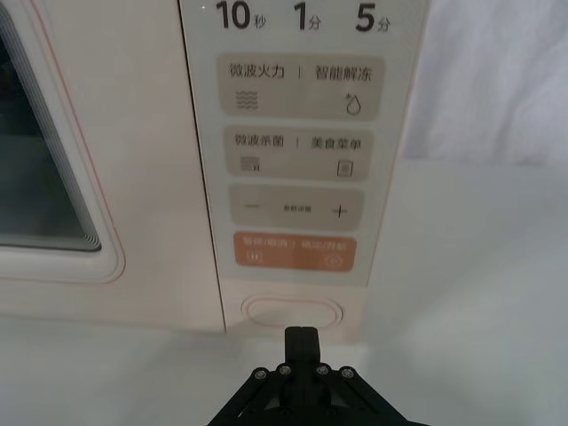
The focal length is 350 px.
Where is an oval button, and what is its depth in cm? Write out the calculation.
Position in the image: (267, 311)
Opposite edges: (242, 309), (341, 316)
Size in the image = √((341 − 242)² + (316 − 309)²) = 99 px
Actual size ≈ 5.7 cm
Depth = focal length × actual size / size in the image = 350 × 5.7 / 99 = 20.2 cm
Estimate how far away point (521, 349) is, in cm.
22.9
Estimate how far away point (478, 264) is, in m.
0.29
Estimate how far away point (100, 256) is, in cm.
19.0
